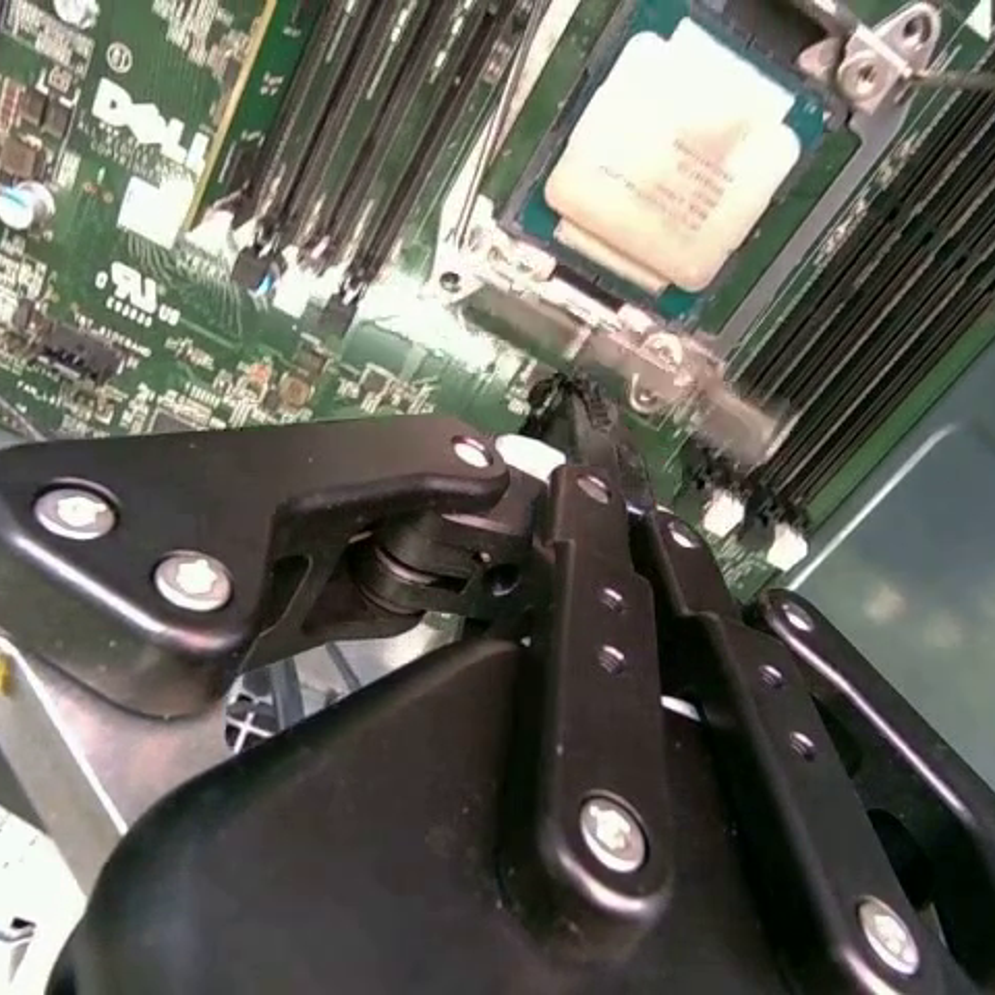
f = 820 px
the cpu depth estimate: 171 mm
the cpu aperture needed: 43 mm
